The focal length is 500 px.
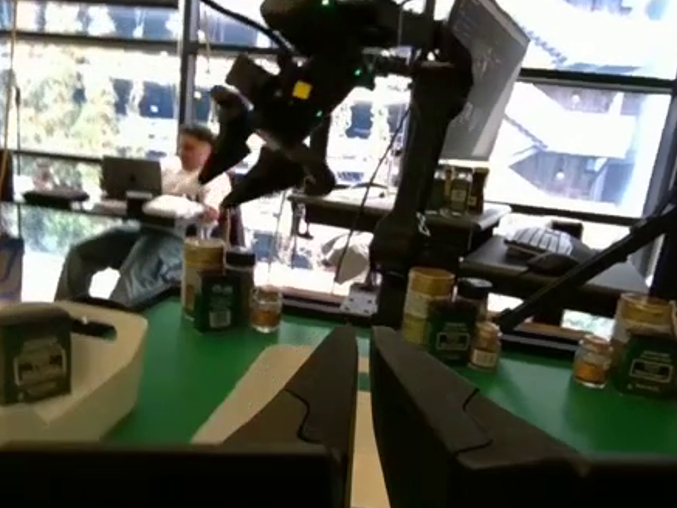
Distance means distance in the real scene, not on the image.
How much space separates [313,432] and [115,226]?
2931mm

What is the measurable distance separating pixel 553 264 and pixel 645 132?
2.55m

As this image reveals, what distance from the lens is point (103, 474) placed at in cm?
3.4

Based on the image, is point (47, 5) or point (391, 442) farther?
point (47, 5)

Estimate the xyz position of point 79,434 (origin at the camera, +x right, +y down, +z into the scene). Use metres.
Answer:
(-0.201, 0.140, 0.371)

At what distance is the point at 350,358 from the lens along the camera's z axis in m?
0.09

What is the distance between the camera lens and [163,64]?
3.01m

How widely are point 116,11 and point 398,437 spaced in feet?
11.61

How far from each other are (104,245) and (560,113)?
2.73m

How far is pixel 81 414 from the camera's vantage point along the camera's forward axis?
366 mm

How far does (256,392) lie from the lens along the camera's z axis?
0.41 meters

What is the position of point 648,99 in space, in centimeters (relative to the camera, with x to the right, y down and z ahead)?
(177.8, -88.7, 302.6)

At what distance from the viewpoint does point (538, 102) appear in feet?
10.09

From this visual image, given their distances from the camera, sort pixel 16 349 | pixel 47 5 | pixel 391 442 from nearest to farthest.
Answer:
1. pixel 391 442
2. pixel 16 349
3. pixel 47 5

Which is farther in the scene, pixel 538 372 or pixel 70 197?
pixel 70 197

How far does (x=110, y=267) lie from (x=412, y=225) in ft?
7.76

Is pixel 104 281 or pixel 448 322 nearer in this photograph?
pixel 448 322

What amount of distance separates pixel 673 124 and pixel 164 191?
2870 mm

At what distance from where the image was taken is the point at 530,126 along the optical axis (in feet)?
10.17

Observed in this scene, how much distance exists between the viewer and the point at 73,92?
3.05 m

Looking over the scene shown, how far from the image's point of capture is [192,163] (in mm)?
2655

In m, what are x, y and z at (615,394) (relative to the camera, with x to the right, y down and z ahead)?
(0.343, 0.175, 0.642)

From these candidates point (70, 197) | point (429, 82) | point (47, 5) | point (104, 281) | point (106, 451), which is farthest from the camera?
point (47, 5)
